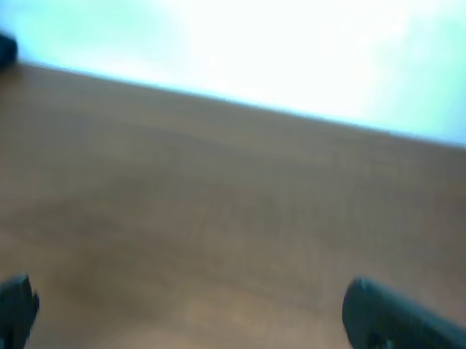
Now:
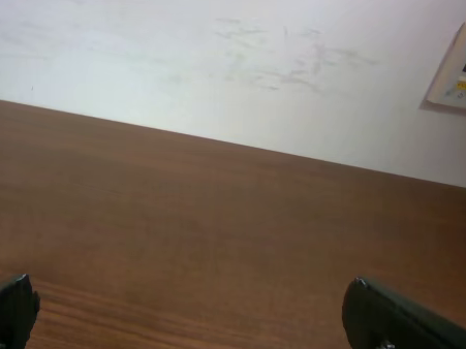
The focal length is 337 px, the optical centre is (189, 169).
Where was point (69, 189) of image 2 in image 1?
[169, 164]
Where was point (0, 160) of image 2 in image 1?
[113, 136]
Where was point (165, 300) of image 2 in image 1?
[249, 264]
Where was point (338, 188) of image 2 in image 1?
[419, 164]
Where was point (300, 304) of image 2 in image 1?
[362, 276]
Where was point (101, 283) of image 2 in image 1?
[200, 247]
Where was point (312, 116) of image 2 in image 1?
[400, 88]
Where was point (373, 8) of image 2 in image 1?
out of view
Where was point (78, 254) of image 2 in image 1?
[181, 222]
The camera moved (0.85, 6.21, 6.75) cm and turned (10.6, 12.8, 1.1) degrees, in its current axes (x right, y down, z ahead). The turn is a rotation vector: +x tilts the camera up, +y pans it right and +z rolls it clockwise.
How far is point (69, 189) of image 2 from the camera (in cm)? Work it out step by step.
In image 1: (169, 164)
Lens distortion: small
Corrected for the turn = (169, 164) rotated by (-10.6, -12.8, -1.1) degrees = (91, 229)
Shift in y = 229 − 189 = 40 px
Pixels from centre = 229 − 169 = 60 px
Depth = (focal length × move down − pixels from centre × move ahead) / shift = (337 × 6.21 − 60 × 6.75) / 40 = (2092.77 − 405) / 40 = 1687.77 / 40 = 42.2 cm
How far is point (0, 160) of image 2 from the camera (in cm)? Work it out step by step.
In image 1: (113, 136)
Lens distortion: small
Corrected for the turn = (113, 136) rotated by (-10.6, -12.8, -1.1) degrees = (28, 201)
Shift in y = 201 − 160 = 41 px
Pixels from centre = 201 − 169 = 32 px
Depth = (focal length × move down − pixels from centre × move ahead) / shift = (337 × 6.21 − 32 × 6.75) / 41 = (2092.77 − 216) / 41 = 1876.77 / 41 = 45.8 cm
